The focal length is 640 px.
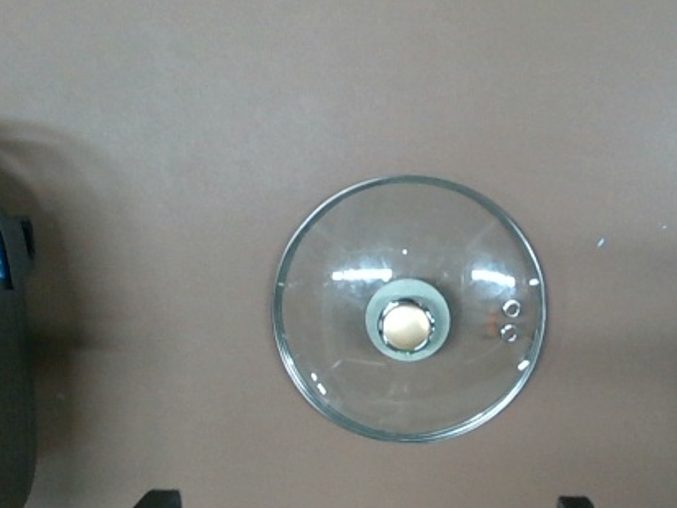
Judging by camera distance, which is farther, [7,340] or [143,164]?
[143,164]

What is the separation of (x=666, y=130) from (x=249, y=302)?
0.390m

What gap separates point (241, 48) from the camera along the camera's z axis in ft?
1.835

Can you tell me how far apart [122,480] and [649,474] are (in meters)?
0.494

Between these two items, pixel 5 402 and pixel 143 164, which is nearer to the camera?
pixel 5 402

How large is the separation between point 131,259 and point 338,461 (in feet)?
0.859

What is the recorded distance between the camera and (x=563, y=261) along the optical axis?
537 millimetres

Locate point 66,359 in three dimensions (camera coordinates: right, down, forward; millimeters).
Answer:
(-249, 98, 611)

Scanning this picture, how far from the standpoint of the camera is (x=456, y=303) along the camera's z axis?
55.2 centimetres

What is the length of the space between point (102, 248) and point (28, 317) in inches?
3.84

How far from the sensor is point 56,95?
58.6 cm

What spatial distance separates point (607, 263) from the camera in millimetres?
531

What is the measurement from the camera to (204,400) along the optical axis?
0.596 m

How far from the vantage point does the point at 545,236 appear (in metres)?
0.537

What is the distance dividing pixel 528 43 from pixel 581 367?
0.284m

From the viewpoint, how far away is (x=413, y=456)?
0.573m

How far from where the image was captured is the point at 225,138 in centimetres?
56.9

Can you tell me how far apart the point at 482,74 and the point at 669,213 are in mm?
200

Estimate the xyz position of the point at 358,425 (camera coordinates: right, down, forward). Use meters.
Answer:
(0.018, 0.157, 0.574)

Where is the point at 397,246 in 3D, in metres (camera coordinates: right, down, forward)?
(0.052, -0.006, 0.556)
